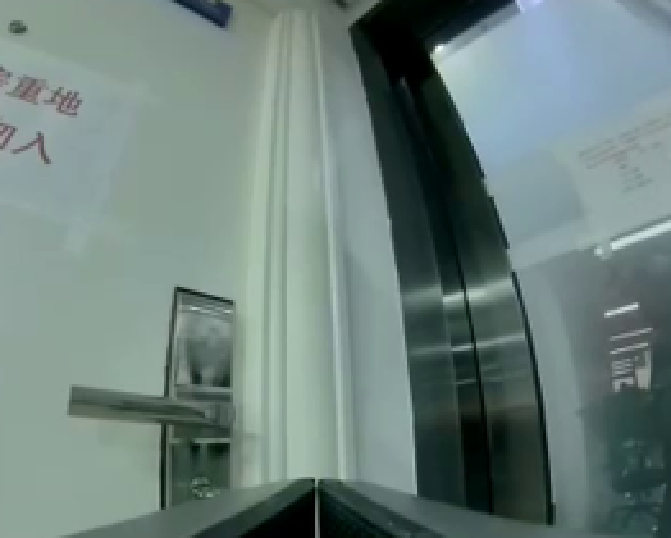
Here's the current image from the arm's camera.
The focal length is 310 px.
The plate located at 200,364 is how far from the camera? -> 277 mm
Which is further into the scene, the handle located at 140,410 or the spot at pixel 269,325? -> the spot at pixel 269,325
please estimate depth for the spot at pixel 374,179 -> 678 mm
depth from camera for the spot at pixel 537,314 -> 515 mm
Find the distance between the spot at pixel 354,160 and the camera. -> 635 mm
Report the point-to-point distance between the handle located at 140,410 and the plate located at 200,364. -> 101 mm
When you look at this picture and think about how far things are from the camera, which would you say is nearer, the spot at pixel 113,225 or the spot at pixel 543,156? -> the spot at pixel 113,225
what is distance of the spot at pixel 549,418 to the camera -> 435 mm
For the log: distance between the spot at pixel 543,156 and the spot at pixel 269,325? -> 649 mm
